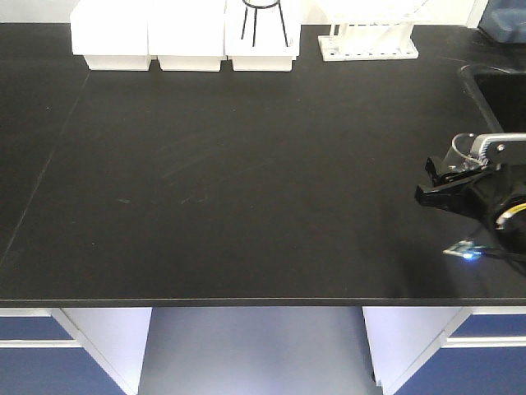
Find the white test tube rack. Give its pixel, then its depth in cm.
(366, 30), 92.1 cm
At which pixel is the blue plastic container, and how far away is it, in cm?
(505, 20), 95.3 cm
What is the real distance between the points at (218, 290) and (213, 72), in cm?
52.5
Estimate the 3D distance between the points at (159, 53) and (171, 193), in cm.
35.5
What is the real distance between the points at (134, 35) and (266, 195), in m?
0.590
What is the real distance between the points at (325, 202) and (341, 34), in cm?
46.2
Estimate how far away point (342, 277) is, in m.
0.575
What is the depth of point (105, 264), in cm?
59.4
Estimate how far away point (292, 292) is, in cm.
56.3
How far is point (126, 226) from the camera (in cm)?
62.8
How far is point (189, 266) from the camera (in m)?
0.592
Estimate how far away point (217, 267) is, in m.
0.586
